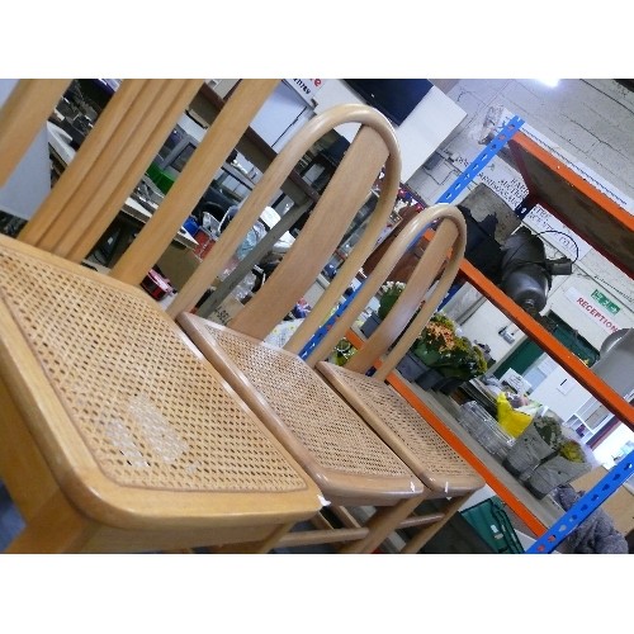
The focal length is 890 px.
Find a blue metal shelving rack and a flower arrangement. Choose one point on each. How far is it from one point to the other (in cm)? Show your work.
Blue metal shelving rack: at (441, 199), depth: about 359.2 cm
Flower arrangement: at (449, 350), depth: about 353.2 cm
Gap in the image plane: about 60.8 cm
Depth gap = 359.2 - 353.2 = 6.0 cm
Straight-line distance = sqrt(gap in the image plane^2 + depth gap^2) = sqrt(60.8^2 + 6.0^2) = 61.1 cm
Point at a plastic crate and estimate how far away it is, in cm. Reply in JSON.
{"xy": [493, 526], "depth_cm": 360.7}
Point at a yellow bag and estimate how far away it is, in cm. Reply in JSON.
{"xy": [514, 415], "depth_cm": 434.4}
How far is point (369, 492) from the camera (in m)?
2.262
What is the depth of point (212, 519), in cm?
186.5
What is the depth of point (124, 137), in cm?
213.2
